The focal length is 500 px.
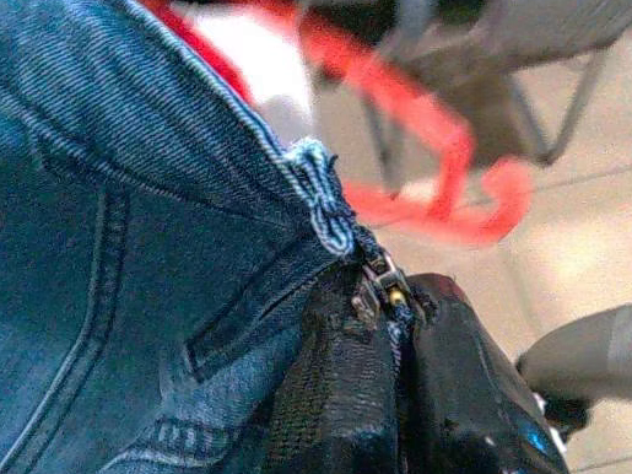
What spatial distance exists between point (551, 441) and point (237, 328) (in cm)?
7.8

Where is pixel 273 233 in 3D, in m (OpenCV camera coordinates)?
(-0.009, 0.000, 0.103)

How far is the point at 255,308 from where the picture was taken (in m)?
0.11

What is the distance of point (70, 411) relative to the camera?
17.2 centimetres

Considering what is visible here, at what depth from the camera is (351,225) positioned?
0.281ft

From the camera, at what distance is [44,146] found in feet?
0.42

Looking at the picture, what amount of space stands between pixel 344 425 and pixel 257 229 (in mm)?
57

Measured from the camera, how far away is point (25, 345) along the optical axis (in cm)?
17.8

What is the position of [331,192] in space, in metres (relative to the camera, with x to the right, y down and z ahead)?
(0.003, -0.008, 0.085)

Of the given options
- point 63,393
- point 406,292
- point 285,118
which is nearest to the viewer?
point 406,292

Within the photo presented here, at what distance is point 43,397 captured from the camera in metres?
0.18

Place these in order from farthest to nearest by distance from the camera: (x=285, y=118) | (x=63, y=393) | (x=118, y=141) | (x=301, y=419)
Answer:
(x=285, y=118)
(x=63, y=393)
(x=118, y=141)
(x=301, y=419)

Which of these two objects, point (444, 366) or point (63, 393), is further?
point (63, 393)

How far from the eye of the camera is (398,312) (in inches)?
3.17

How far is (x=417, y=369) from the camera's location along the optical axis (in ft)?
0.23

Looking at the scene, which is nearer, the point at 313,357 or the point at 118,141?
the point at 313,357

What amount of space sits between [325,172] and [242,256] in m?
0.04

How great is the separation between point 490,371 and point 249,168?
0.179ft

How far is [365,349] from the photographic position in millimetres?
68

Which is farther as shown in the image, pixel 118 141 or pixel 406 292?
pixel 118 141

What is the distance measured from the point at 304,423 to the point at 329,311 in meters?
0.02

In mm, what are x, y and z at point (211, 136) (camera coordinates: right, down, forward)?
(-19, -19, 95)

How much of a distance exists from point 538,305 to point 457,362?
35.14 inches
